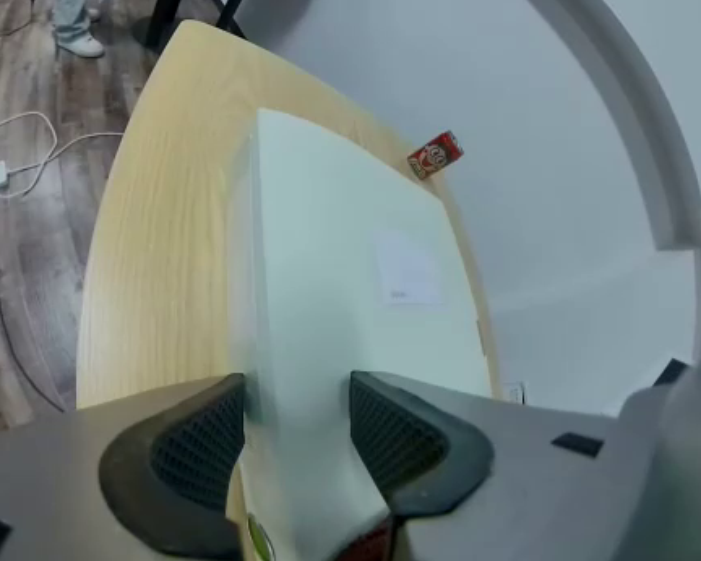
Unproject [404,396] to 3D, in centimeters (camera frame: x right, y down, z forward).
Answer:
(2.2, 4.6, 9.6)

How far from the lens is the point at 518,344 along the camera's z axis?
1.01m

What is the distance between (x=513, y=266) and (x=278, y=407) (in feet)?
3.58

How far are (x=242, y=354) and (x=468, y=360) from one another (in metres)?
0.18

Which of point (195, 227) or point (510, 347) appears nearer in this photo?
point (195, 227)

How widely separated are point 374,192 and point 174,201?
0.444ft

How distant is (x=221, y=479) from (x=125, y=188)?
167 mm

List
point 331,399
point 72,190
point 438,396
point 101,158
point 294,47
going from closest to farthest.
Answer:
point 438,396
point 331,399
point 72,190
point 101,158
point 294,47

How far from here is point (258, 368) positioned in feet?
0.34

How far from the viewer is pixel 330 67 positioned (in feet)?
3.28

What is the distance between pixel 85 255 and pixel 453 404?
3.164 feet

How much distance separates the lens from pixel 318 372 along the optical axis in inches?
4.56

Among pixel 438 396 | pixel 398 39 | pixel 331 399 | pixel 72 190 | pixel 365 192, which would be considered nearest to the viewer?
pixel 438 396

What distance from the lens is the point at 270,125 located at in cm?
12.6

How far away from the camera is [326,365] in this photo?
4.68 inches

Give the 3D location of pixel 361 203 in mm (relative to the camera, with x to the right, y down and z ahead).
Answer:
(8, -50, 155)

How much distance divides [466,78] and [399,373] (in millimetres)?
1122

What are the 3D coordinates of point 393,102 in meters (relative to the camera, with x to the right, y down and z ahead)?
(0.223, -0.779, 0.946)

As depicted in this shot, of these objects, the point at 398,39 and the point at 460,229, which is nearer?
the point at 460,229

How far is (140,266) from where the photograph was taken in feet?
0.34

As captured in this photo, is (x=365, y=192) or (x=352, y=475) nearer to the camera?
(x=352, y=475)

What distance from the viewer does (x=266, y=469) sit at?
0.10m

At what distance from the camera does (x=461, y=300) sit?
220 millimetres
